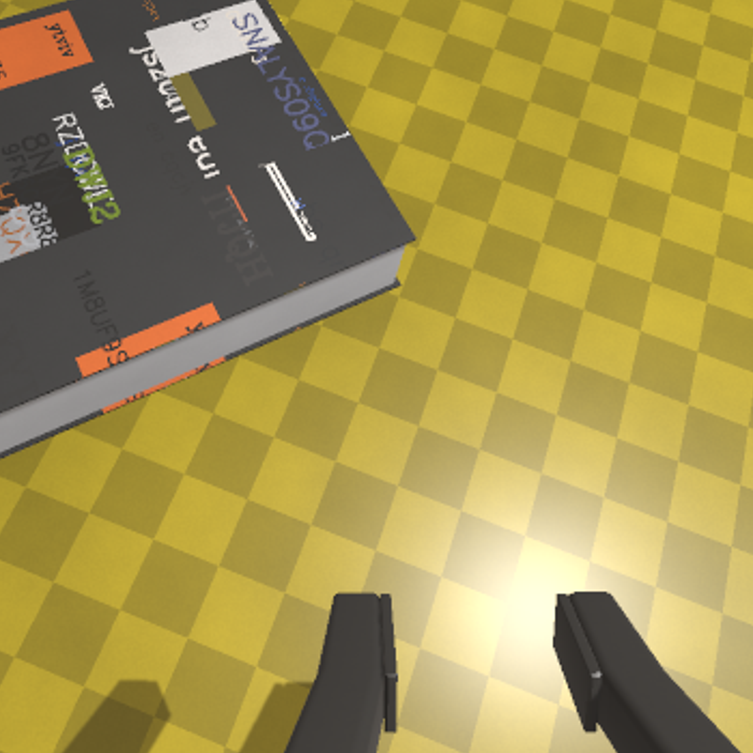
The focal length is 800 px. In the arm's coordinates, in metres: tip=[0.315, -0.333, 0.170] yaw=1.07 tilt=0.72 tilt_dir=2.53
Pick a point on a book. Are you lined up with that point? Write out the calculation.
Book: pixel (1, 239)
Spot straight below the gripper: (389, 648)
Error right in the picture: about -0.110 m
Error up in the picture: about 0.103 m
Picture right, in the arm's axes = (cos(yaw), sin(yaw)) = (cos(1.07), sin(1.07)) = (0.480, 0.877)
Picture up, in the arm's axes = (-sin(yaw), cos(yaw)) = (-0.877, 0.480)
Move = error right * picture right + error up * picture up = -0.110 * (0.480, 0.877) + 0.103 * (-0.877, 0.480) = (-0.143, -0.047) m
Goal = tip + move = (0.315, -0.333) + (-0.143, -0.047) = (0.172, -0.380) m
Distance to move = sqrt((-0.143)^2 + (-0.047)^2) = 0.151 m
Lined up (within 0.02 m)? 0.151 >= 0.02, so no
